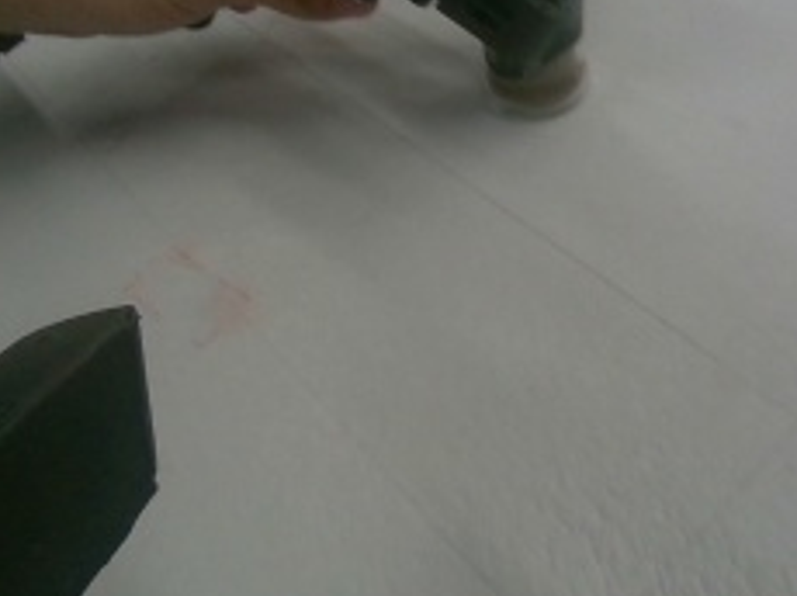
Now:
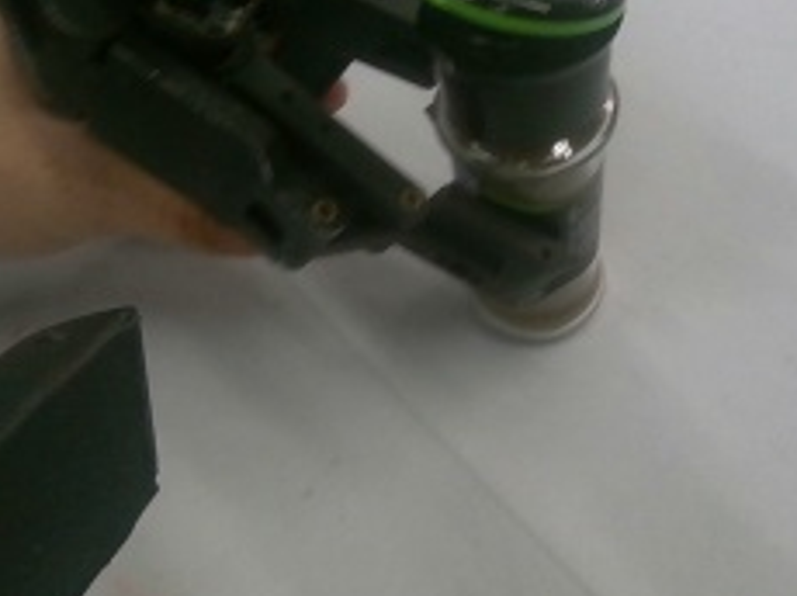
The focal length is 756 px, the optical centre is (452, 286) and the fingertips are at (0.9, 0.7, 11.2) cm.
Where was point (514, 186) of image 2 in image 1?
out of view
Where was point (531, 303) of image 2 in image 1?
[533, 75]
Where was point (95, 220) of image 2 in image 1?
out of view
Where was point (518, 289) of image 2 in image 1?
[523, 52]
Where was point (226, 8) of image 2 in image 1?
out of view
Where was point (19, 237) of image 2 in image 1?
[154, 11]
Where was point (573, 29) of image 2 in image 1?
out of view
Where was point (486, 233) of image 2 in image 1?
out of view
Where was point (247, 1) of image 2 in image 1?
out of view
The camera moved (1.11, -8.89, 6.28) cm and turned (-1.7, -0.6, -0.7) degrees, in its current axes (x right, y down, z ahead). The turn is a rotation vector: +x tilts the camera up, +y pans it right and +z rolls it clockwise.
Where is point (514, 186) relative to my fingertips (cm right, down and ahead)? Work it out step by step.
In image 1: out of view, so can't triangulate
Depth by eye ≈ 16.6 cm
Right of the camera = (x − centre x) × depth ÷ focal length = (514 − 452) × 16.6 ÷ 756 = 1.4 cm
Down from the camera = (y − centre y) × depth ÷ focal length = (186 − 286) × 16.6 ÷ 756 = -2.2 cm
Offset = (right, down, depth) − fingertips = (1.4, -2.2, 16.6) − (0.9, 0.7, 11.2) = (0.5, -2.9, 5.4) cm
Between the fingers? no
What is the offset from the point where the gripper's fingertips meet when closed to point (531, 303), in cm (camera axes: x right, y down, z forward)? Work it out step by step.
In image 1: (533, 75)
Lens distortion: small
Without the rotation = (533, 75) rotated by (1.7, 0.6, 0.7) degrees = (545, 51)
Parallax in y = 51 − 303 = -252 px
Pixels from centre = 51 − 286 = -235 px
Depth = (focal length × move down − pixels from centre × move ahead) ÷ parallax = (756 × (-8.89) − (-235) × 6.28) ÷ (-252) = (-6720.84 − (-1475.8)) ÷ (-252) = -5245.04 ÷ (-252) = 20.8 cm
Right of the camera = (x − centre x) × depth ÷ focal length = (531 − 452) × 20.8 ÷ 756 = 2.2 cm
Down from the camera = (y − centre y) × depth ÷ focal length = (303 − 286) × 20.8 ÷ 756 = 0.5 cm
Offset = (right, down, depth) − fingertips = (2.2, 0.5, 20.8) − (0.9, 0.7, 11.2) = (1.3, -0.2, 9.6) cm
Between the fingers? no
